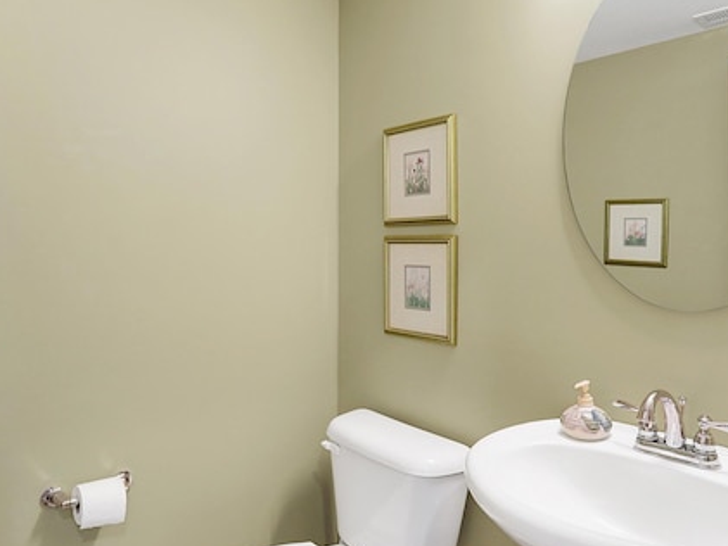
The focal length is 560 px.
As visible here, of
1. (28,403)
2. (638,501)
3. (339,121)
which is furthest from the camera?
(339,121)

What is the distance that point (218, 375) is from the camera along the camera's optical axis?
1.88 meters

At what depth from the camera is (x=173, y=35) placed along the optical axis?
173cm

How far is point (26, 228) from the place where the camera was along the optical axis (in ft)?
4.82

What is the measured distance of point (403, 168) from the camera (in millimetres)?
1926

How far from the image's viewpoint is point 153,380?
5.68 ft

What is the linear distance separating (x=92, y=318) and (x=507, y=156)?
1.30 m

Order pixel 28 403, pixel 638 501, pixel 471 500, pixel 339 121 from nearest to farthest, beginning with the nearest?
pixel 638 501 < pixel 28 403 < pixel 471 500 < pixel 339 121

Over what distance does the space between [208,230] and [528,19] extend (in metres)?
1.15

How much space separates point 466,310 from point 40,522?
1369 mm

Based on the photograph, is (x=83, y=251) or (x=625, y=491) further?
(x=83, y=251)

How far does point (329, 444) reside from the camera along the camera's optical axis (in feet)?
6.05

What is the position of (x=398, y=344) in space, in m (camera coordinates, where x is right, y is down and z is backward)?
(0.11, 0.25, -1.99)

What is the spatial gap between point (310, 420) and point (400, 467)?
615 millimetres

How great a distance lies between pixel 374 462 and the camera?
171cm

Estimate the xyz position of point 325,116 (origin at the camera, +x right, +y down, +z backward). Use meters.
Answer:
(-0.15, -0.61, -2.15)

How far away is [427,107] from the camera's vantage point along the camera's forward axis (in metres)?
1.85

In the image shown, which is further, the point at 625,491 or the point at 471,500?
the point at 471,500

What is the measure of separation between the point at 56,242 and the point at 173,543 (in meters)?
1.02

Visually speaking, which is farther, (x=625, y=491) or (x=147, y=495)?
(x=147, y=495)

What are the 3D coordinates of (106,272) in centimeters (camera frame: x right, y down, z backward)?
(-77, 0, -162)

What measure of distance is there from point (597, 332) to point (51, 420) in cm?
150

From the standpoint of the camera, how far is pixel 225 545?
1921mm
